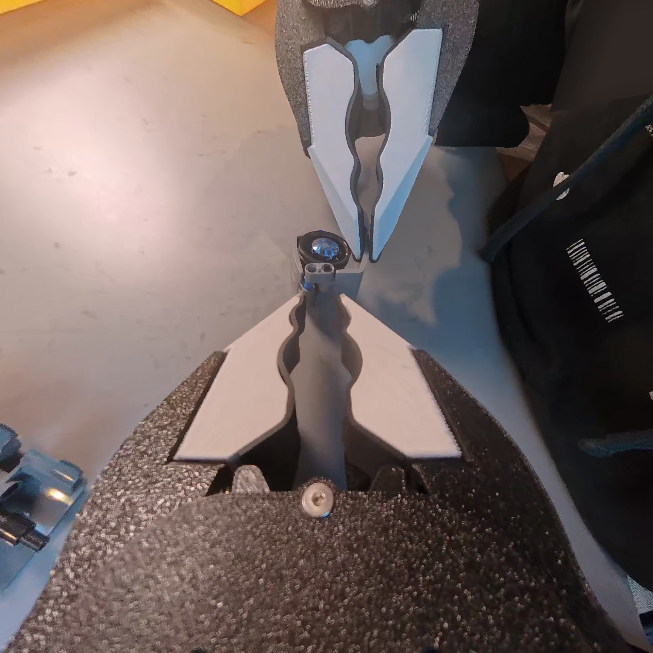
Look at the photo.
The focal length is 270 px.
[INFO] distance from camera to the spot at pixel (106, 453) (cm): 12.7
[INFO] distance from camera to the spot at pixel (300, 207) (cm): 21.0
[INFO] distance from camera to the spot at pixel (96, 363) (cm): 13.9
[INFO] distance from camera to the spot at pixel (322, 195) (cm): 22.0
[INFO] distance from camera to the spot at pixel (590, 418) (cm): 16.1
